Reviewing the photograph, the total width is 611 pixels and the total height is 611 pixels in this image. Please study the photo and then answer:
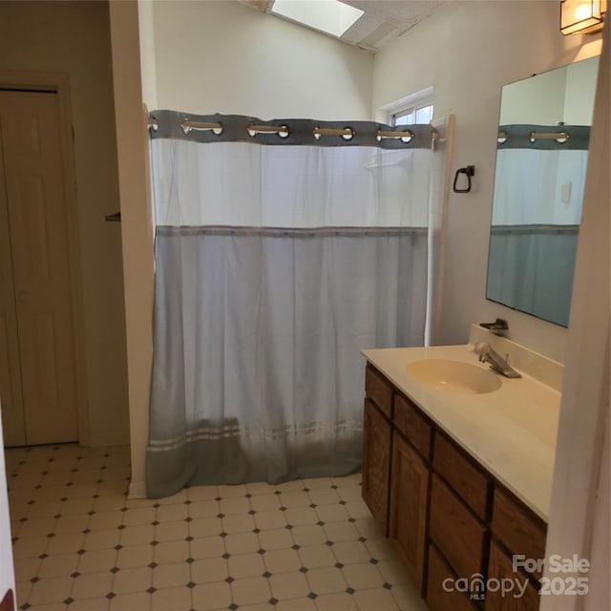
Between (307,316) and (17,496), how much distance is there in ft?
5.78

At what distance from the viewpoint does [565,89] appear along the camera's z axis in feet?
6.08

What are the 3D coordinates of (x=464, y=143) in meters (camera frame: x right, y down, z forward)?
(0.77, -0.79, 2.57)

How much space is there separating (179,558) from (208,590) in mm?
244

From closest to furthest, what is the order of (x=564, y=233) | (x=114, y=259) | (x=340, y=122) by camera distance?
(x=564, y=233), (x=340, y=122), (x=114, y=259)

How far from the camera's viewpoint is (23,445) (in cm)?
329

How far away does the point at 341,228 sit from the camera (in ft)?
9.09

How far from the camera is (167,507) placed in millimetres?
2654

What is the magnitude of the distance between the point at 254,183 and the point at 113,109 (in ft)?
3.54

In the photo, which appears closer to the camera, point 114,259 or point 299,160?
point 299,160

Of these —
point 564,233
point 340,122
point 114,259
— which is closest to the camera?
point 564,233

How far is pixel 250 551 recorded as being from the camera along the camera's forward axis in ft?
7.64

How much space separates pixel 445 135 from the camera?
2.72 m

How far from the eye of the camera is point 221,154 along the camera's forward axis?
256 cm

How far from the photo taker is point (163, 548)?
7.68 ft

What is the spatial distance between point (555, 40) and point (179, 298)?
1.93 metres

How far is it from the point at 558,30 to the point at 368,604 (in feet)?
7.37

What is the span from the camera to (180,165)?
2.54 meters

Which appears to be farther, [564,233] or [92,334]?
[92,334]

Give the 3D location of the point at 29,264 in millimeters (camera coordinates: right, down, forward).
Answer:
(-1630, -239, 3117)

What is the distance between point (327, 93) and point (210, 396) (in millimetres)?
2126

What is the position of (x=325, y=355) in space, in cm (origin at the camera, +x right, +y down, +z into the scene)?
(11, 27, 288)

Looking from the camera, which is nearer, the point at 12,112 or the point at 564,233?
the point at 564,233
